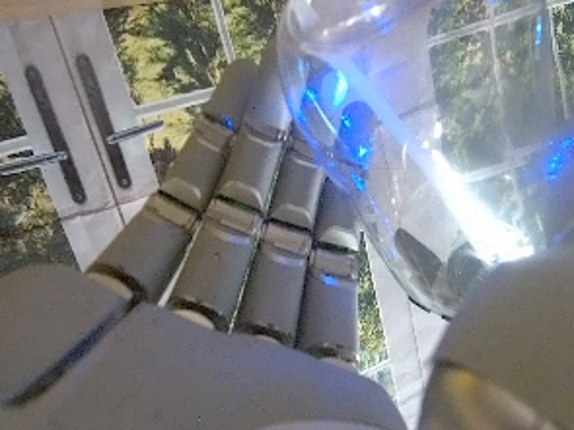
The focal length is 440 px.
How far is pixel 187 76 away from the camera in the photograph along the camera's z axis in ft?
1.569

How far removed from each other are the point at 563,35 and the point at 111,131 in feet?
2.240

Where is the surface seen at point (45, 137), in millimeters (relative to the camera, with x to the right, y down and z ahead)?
(-235, -69, 438)

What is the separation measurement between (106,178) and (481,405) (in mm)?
465

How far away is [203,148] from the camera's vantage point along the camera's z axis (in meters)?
0.121

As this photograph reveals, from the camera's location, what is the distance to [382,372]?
24.71 inches

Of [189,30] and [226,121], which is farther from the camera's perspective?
[189,30]

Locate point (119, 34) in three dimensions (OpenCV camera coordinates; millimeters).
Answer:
(-167, -167, 450)

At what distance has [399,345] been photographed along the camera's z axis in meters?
0.633

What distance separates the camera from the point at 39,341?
0.065 meters

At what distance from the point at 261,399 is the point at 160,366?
16 mm

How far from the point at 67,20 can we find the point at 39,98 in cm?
7.3

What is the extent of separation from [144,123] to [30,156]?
111 mm

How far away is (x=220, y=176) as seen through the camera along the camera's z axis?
121mm

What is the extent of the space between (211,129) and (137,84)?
1.237 feet

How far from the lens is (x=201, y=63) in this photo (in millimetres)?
482

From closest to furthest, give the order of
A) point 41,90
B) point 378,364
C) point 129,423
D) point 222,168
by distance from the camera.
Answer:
point 129,423
point 222,168
point 41,90
point 378,364

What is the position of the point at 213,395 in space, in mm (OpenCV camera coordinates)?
(-11, 25, 64)

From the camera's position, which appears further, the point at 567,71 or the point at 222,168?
the point at 567,71

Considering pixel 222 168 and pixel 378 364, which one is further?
pixel 378 364

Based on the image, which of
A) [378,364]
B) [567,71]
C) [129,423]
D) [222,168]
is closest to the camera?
[129,423]

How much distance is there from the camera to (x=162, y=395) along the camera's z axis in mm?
63

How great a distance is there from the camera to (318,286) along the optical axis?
11.9 centimetres
